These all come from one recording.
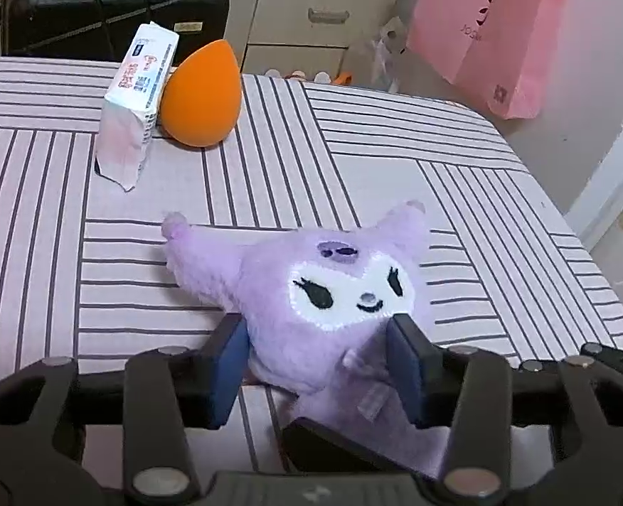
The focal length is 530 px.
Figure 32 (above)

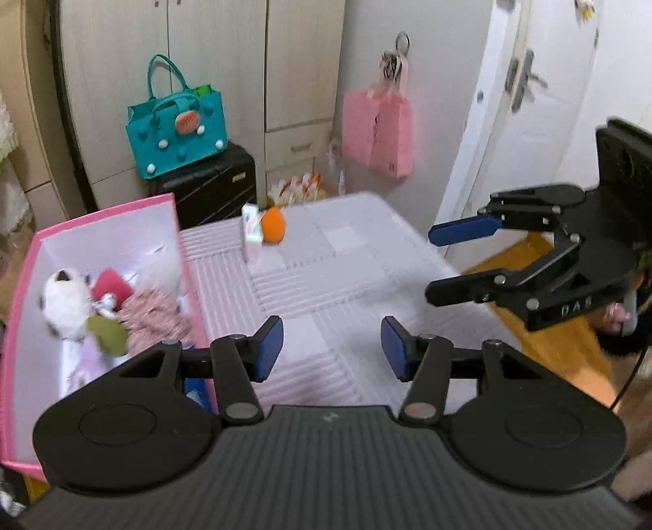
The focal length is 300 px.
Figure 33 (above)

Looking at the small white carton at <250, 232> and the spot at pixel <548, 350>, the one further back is the spot at pixel <548, 350>.
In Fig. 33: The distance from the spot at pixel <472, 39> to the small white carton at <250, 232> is 31.5 in.
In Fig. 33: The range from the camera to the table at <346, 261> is 17.0 in.
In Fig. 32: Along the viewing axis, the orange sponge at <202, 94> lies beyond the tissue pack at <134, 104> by 1.4 in.
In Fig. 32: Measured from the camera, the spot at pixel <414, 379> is 4.7 in away.
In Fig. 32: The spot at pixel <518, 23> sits 29.4 in from the camera.
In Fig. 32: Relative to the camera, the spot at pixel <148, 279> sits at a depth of 7.7 in.
